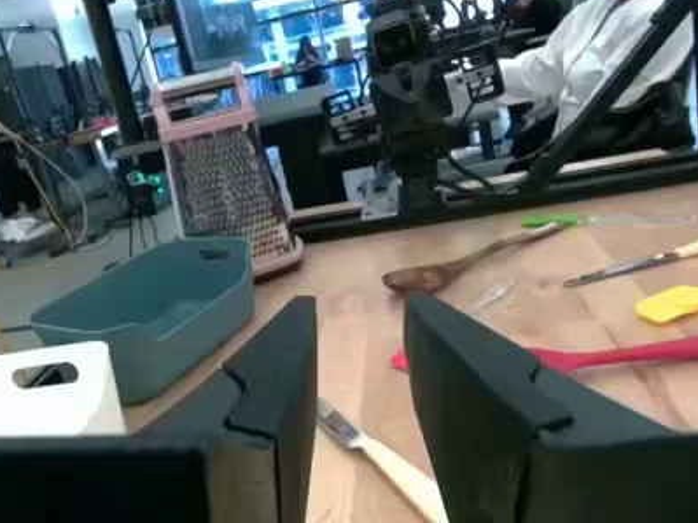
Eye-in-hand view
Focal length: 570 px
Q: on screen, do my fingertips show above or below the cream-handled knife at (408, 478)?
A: above
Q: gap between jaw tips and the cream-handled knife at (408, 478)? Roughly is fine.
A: around 265 mm
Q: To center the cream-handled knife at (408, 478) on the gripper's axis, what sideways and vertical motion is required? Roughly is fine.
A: right: 52 mm, down: 204 mm
